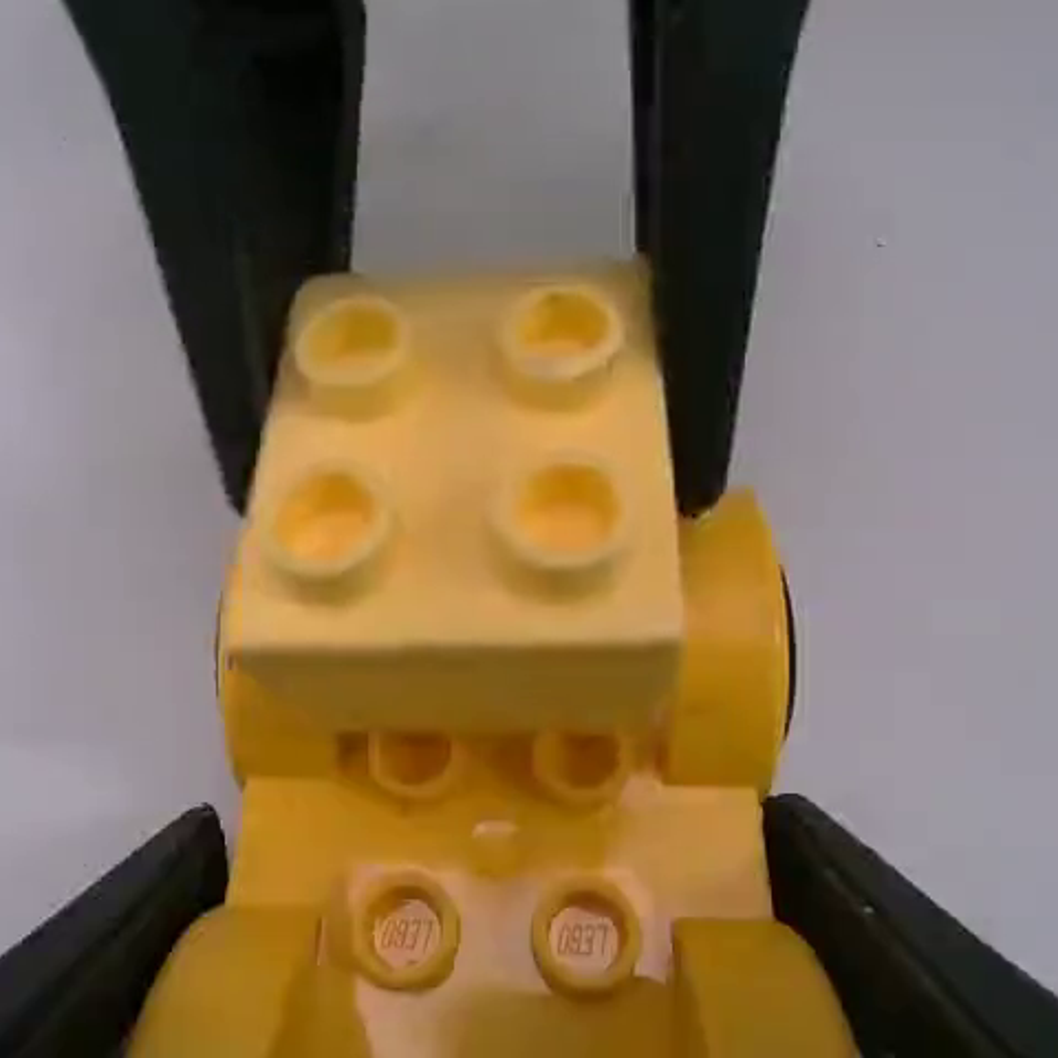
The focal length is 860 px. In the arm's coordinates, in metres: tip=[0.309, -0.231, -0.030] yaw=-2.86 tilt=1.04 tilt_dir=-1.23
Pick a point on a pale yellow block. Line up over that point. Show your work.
Pale yellow block: at (461, 497)
Spot straight below the gripper: (495, 849)
Error right in the picture ≈ 0.002 m
Error up in the picture ≈ 0.015 m
Picture right, in the arm's axes = (cos(yaw), sin(yaw)) = (cos(-2.86), sin(-2.86)) = (-0.961, -0.278)
Picture up, in the arm's axes = (-sin(yaw), cos(yaw)) = (0.278, -0.961)
Move = error right × picture right + error up × picture up = 0.002 × (-0.961, -0.278) + 0.015 × (0.278, -0.961) = (0.002, -0.015) m
Goal = tip + move = (0.309, -0.231) + (0.002, -0.015) = (0.311, -0.246) m
Distance to move = √(0.002² + (-0.015)²) = 0.015 m
Lined up before moving (within 0.02 m)? 0.015 < 0.02, so yes
